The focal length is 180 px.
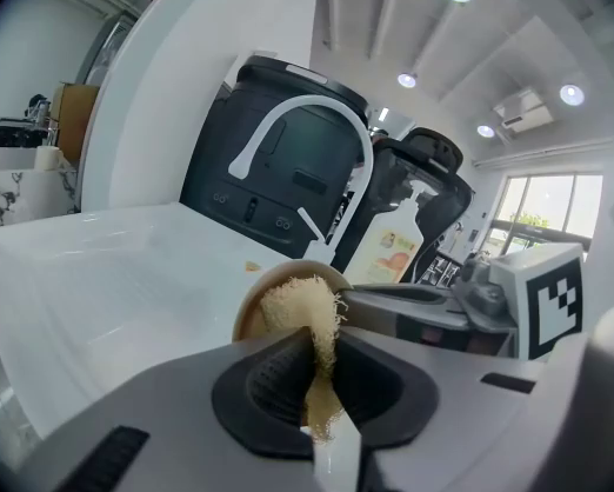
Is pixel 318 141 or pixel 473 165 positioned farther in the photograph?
pixel 473 165

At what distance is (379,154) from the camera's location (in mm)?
636

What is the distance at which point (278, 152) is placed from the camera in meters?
0.51

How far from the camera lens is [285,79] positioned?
41.8 centimetres

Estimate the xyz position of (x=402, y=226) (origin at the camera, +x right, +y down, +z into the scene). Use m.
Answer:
(0.174, -0.035, 0.294)

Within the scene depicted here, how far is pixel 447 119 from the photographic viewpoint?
13.357 ft

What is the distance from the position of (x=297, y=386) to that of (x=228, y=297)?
312 millimetres

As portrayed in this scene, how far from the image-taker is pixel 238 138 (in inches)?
19.83

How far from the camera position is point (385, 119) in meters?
4.66

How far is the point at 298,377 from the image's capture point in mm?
83

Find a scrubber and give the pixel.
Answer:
[297,307]

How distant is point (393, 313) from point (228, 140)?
0.64 m

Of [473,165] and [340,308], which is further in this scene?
[473,165]

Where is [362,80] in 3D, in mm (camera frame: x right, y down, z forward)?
(1685, -5221, 4159)

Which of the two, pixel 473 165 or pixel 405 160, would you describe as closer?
pixel 405 160

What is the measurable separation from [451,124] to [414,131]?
660.6cm

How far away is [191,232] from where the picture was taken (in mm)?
396

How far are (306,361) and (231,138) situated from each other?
640 mm
